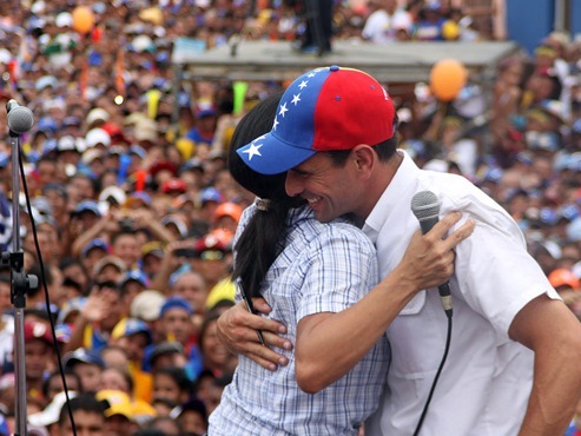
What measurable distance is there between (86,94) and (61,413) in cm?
860

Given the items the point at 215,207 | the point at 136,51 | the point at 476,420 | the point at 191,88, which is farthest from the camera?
the point at 136,51

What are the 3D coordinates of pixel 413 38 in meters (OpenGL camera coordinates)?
(1.69, 2.48, -18.48)

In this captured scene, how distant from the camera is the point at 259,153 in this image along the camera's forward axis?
254 centimetres

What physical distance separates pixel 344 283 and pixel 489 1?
19710 mm

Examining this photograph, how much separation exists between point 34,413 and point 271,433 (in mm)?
3246

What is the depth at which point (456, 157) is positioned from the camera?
443 inches

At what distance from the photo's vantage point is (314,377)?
2402 mm

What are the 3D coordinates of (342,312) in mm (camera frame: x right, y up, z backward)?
(94, -171, -2409)

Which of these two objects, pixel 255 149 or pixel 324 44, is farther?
pixel 324 44

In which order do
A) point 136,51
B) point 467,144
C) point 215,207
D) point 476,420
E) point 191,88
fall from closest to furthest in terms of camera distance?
point 476,420, point 215,207, point 467,144, point 191,88, point 136,51

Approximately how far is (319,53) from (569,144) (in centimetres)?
250

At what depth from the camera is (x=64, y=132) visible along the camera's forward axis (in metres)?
11.8

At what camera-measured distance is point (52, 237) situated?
27.7ft

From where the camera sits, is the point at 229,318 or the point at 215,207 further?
the point at 215,207

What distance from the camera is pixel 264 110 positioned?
2.73 meters

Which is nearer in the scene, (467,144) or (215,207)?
(215,207)

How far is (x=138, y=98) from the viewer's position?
14.1m

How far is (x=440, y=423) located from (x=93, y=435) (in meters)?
3.00

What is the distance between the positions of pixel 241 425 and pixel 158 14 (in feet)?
54.9

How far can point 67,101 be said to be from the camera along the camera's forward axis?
12.9m

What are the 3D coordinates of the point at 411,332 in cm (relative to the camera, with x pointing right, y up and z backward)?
(23, -22, -254)

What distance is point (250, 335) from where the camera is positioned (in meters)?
2.68
